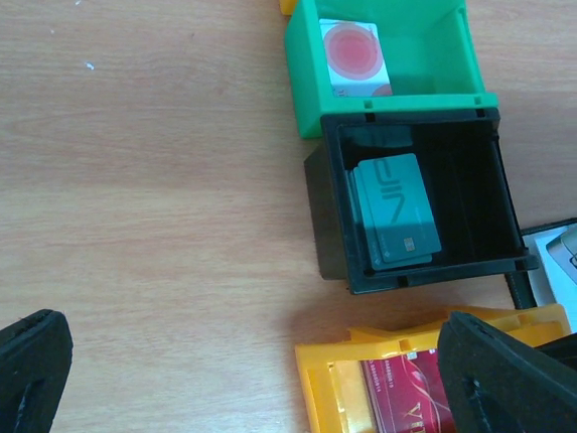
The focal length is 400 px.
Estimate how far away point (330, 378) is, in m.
0.26
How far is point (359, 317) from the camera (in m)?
0.32
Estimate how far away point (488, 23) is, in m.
0.41
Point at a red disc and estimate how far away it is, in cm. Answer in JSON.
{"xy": [349, 54], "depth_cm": 32.9}
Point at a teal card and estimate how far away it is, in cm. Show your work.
Location: (394, 207)
Edges: (383, 158), (411, 258)
Size in pixels = √((411 − 383)² + (258 − 158)²) = 104 px
Real size ≈ 8.5 cm
Depth = focal length × real size / size in pixels = 400 × 8.5 / 104 = 32.7 cm
